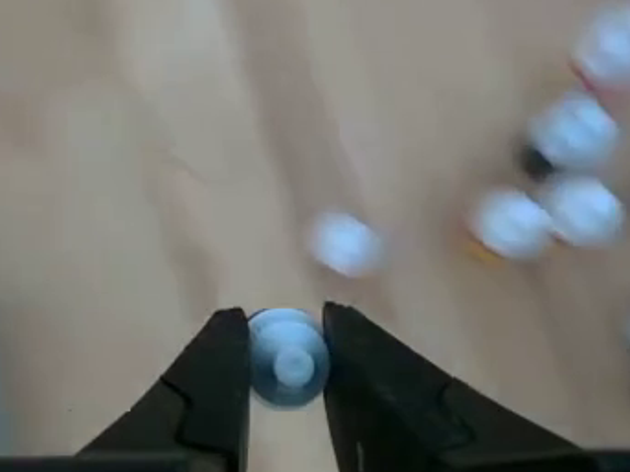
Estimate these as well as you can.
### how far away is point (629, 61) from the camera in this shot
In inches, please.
7.3

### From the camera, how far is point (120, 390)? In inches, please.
8.8

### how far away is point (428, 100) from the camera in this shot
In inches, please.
8.9

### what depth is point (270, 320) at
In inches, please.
4.0

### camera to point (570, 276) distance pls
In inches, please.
8.6

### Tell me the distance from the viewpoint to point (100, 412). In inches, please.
8.7

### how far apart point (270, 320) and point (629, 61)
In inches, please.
5.7

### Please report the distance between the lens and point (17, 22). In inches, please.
9.1

